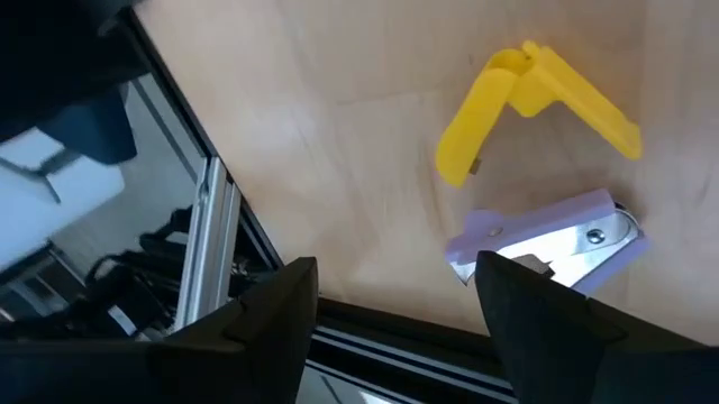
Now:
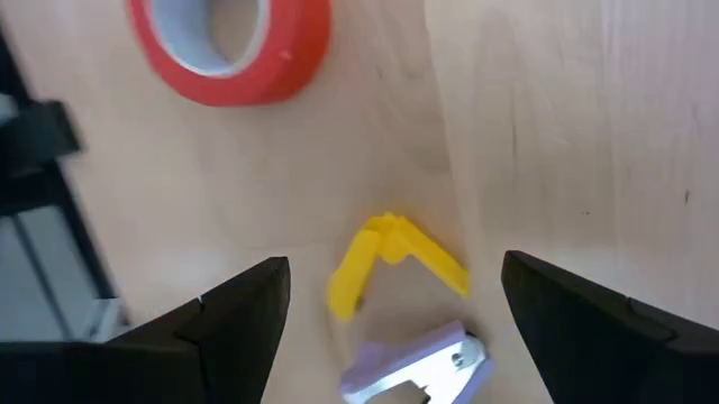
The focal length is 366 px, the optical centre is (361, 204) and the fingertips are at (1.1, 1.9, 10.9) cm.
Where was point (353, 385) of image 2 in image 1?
[460, 255]
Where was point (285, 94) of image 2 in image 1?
out of view
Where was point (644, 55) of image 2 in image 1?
out of view
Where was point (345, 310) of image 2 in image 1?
[455, 173]
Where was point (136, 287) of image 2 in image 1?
[232, 147]
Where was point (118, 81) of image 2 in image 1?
out of view
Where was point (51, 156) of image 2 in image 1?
[127, 5]
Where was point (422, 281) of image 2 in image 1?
[563, 139]
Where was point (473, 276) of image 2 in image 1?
[641, 133]
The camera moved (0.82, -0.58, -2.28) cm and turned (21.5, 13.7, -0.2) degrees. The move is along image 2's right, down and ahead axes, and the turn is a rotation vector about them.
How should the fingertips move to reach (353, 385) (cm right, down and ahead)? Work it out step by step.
In image 1: (460, 255)
Lens distortion: small
Corrected for the turn = (460, 255) rotated by (-21.5, -13.7, 0.2) degrees = (376, 406)
Shift in x = 376 − 353 = 23 px
Pixels from centre = 376 − 361 = 15 px
Depth = (focal length × move right − pixels from centre × move ahead) ÷ shift = (366 × 0.82 − 15 × (-2.28)) ÷ 23 = (300.12 − (-34.2)) ÷ 23 = 334.32 ÷ 23 = 14.5 cm
Right of the camera = (x − centre x) × depth ÷ focal length = (353 − 361) × 14.5 ÷ 366 = -0.3 cm
Down from the camera = (y − centre y) × depth ÷ focal length = (385 − 204) × 14.5 ÷ 366 = 7.2 cm
Offset = (right, down, depth) − fingertips = (-0.3, 7.2, 14.5) − (1.1, 1.9, 10.9) = (-1.4, 5.3, 3.6) cm
Between the fingers? no
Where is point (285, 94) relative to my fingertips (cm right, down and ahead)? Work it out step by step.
In image 1: out of view, so can't triangulate
Depth by eye ≈ 12.5 cm
Right of the camera = (x − centre x) × depth ÷ focal length = (285 − 361) × 12.5 ÷ 366 = -2.6 cm
Down from the camera = (y − centre y) × depth ÷ focal length = (94 − 204) × 12.5 ÷ 366 = -3.8 cm
Offset = (right, down, depth) − fingertips = (-2.6, -3.8, 12.5) − (1.1, 1.9, 10.9) = (-3.7, -5.7, 1.6) cm
Between the fingers? no
